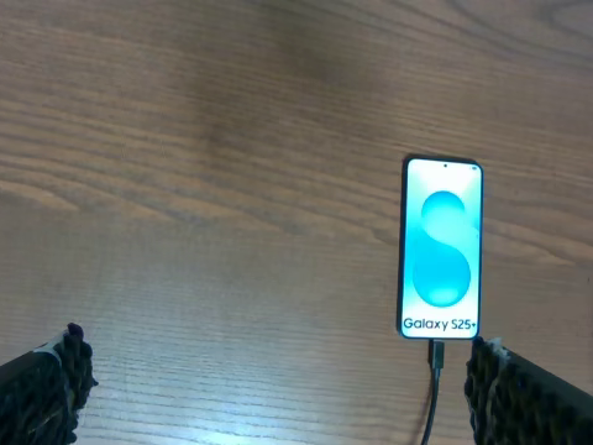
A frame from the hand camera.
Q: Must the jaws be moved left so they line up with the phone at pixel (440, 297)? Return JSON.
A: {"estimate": false}
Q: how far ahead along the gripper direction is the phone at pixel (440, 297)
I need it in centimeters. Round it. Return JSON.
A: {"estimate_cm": 22}
